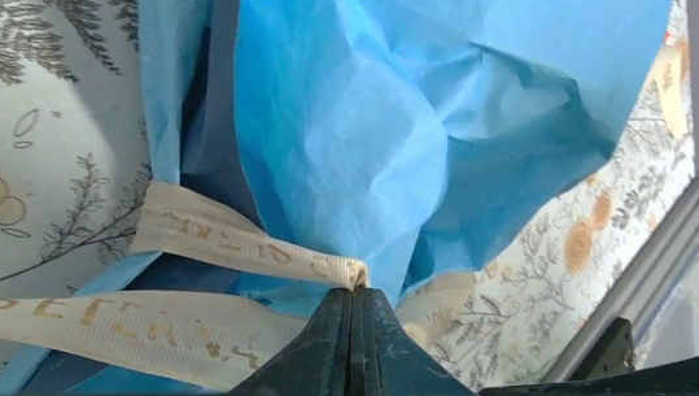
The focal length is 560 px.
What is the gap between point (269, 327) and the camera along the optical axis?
143mm

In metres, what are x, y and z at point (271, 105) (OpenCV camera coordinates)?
(-0.020, -0.023, 0.144)

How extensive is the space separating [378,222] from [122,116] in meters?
0.091

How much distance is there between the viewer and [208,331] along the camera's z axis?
5.47 inches

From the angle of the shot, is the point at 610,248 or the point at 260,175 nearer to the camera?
the point at 260,175

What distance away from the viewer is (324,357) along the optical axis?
0.092m

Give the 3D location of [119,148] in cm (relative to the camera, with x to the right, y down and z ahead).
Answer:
(-7.2, -1.5, 17.9)

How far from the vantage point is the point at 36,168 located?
164 millimetres

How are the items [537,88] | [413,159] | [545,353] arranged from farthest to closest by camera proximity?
[545,353], [537,88], [413,159]

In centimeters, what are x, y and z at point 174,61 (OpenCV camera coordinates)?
(-4.6, -3.6, 15.0)

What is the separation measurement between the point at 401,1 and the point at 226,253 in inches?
3.10

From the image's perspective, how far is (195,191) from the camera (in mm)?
153

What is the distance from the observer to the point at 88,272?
0.575 feet

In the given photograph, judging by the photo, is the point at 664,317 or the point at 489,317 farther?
the point at 664,317

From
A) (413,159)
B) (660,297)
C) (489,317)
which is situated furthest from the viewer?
(660,297)

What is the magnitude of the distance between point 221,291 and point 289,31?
72mm

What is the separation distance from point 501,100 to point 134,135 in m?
0.115

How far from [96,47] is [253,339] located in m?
0.101

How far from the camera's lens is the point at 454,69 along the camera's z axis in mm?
155

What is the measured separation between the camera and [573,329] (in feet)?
1.322

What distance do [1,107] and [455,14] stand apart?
0.126m

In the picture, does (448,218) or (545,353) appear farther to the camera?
(545,353)

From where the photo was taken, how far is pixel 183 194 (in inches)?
5.81
